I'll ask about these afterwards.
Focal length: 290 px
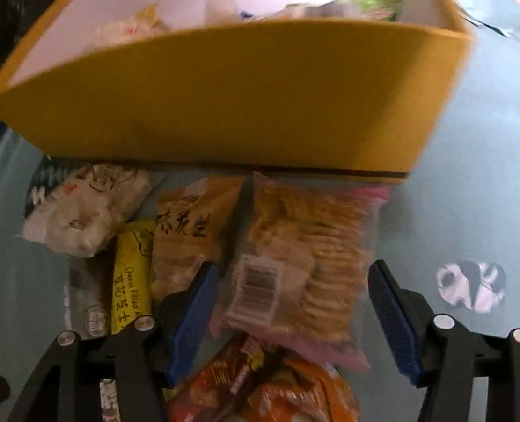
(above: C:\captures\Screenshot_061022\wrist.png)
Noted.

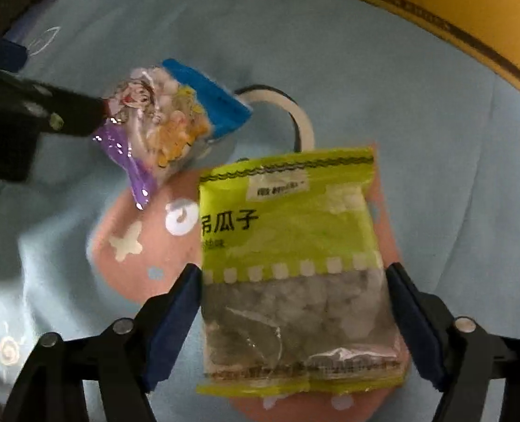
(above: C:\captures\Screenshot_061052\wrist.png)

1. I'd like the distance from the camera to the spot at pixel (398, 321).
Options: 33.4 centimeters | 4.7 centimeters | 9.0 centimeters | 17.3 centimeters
9.0 centimeters
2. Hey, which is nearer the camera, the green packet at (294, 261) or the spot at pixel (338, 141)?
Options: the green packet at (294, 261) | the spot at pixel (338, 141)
the green packet at (294, 261)
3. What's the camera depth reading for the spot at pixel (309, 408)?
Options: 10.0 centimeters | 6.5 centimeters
10.0 centimeters
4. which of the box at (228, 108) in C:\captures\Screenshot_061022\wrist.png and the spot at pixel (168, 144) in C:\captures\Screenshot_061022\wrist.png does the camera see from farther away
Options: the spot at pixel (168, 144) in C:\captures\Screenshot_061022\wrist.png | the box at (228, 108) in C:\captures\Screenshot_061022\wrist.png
the spot at pixel (168, 144) in C:\captures\Screenshot_061022\wrist.png
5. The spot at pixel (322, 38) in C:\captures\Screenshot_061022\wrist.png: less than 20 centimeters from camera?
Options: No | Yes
Yes
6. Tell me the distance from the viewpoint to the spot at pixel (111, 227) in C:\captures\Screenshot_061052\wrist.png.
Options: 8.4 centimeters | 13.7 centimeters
13.7 centimeters
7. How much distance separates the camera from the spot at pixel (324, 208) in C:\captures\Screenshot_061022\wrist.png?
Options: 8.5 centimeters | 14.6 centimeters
14.6 centimeters
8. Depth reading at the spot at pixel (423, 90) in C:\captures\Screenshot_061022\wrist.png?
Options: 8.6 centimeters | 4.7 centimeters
8.6 centimeters
